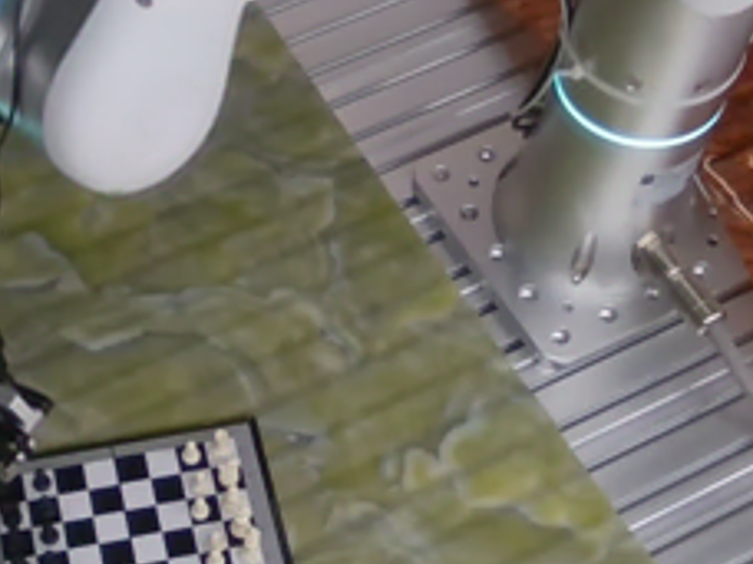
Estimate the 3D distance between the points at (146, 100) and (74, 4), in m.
0.052
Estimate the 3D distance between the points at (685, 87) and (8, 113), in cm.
51.5
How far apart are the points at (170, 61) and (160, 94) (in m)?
0.016
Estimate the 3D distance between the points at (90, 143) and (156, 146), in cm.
3.8
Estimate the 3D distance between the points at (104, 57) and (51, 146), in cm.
5.3
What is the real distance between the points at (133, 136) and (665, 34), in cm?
44.8
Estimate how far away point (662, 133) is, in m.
1.071
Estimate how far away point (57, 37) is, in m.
0.688
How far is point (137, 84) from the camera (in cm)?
68.9
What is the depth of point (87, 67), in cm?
68.1
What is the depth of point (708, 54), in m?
1.007
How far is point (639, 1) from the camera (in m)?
0.981
